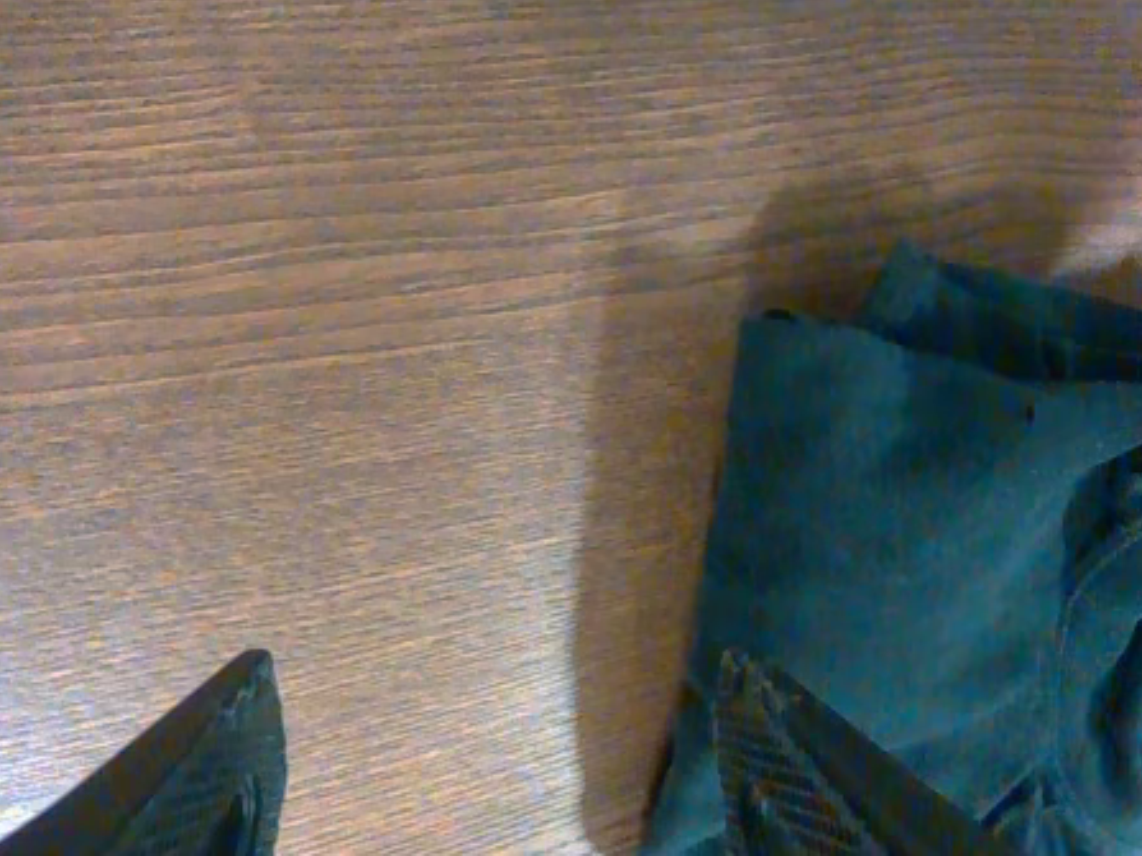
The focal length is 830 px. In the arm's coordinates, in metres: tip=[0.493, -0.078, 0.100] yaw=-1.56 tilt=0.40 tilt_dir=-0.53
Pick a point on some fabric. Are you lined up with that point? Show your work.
Fabric: at (1010, 558)
Where the gripper would land: (404, 487)
Gap right in the image: about 0.133 m
Gap up in the image: about -0.011 m
Image right, in the arm's axes = (cos(yaw), sin(yaw)) = (cos(-1.56), sin(-1.56)) = (0.011, -1.000)
Image up, in the arm's axes = (-sin(yaw), cos(yaw)) = (1.000, 0.011)
Move = gap right * image right + gap up * image up = 0.133 * (0.011, -1.000) + (-0.011) * (1.000, 0.011) = (-0.010, -0.133) m
Goal = tip + move = (0.493, -0.078) + (-0.010, -0.133) = (0.483, -0.211) m
Length of the move = sqrt((-0.010)^2 + (-0.133)^2) = 0.133 m
Lined up (within 0.02 m)? 0.133 >= 0.02, so no
